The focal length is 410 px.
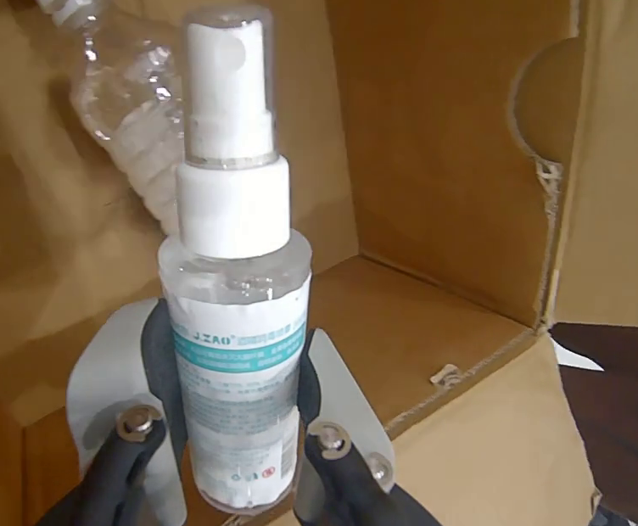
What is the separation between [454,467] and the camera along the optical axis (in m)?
0.21

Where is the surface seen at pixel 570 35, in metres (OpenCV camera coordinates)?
(0.096, -0.087, 0.184)

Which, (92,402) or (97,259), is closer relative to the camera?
(92,402)

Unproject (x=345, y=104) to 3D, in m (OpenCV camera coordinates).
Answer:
(0.016, -0.105, 0.302)

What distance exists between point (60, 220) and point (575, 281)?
279mm

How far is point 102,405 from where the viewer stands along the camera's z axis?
0.284 feet

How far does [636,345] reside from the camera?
69.4 centimetres

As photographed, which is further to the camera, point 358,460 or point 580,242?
point 580,242

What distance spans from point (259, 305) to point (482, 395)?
170 millimetres

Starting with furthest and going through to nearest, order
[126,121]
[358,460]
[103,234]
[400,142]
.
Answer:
[400,142], [103,234], [126,121], [358,460]

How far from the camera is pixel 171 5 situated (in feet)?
0.74

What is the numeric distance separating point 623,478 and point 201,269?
0.76 meters

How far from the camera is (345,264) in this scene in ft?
1.12

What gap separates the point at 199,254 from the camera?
98 mm

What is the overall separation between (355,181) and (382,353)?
0.443ft

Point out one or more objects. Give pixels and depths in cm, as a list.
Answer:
- spray bottle (237, 364): 10.3 cm

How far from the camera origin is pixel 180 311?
101 millimetres

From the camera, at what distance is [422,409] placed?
0.21 metres
